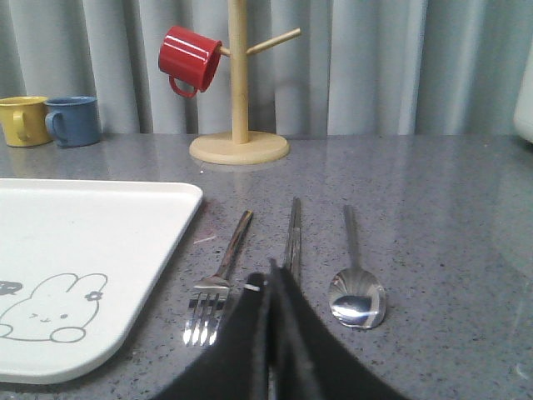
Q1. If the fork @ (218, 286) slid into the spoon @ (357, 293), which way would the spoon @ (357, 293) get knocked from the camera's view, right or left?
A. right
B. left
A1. A.

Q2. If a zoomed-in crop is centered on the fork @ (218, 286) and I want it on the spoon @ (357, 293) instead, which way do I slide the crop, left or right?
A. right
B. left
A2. A.

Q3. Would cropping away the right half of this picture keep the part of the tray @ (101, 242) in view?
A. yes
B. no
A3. A.

